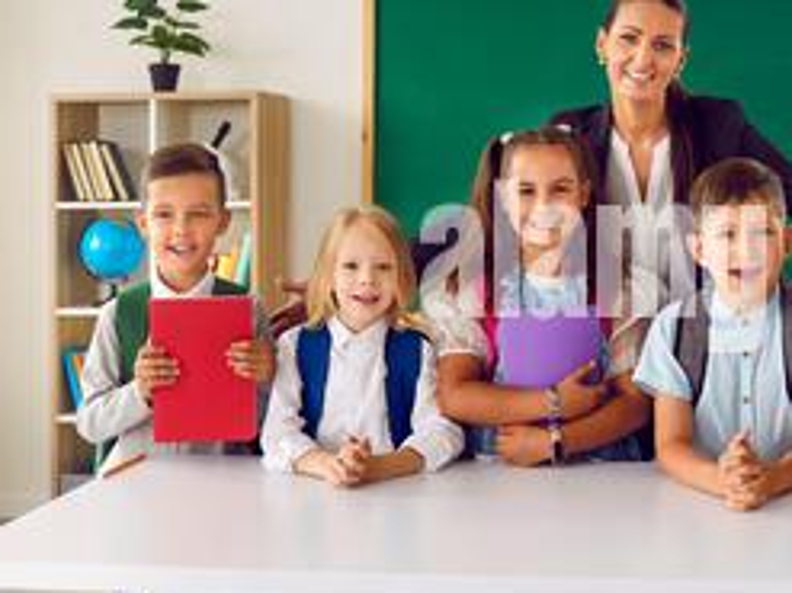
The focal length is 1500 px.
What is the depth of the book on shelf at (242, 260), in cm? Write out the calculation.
Opposite edges: (250, 233), (239, 286)
True span ≈ 17.0 cm
Span in the image = √((250 − 239)² + (286 − 233)²) = 54 px
Depth = focal length × true span / span in the image = 1500 × 17.0 / 54 = 472.2 cm
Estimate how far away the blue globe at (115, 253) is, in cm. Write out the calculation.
Opposite edges: (76, 249), (144, 249)
True span ≈ 21.7 cm
Span in the image = 144 − 76 = 68 px
Depth = focal length × true span / span in the image = 1500 × 21.7 / 68 = 478.7 cm
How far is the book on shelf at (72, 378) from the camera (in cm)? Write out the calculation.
Opposite edges: (72, 345), (72, 411)
True span ≈ 21.8 cm
Span in the image = 411 − 345 = 66 px
Depth = focal length × true span / span in the image = 1500 × 21.8 / 66 = 495.5 cm
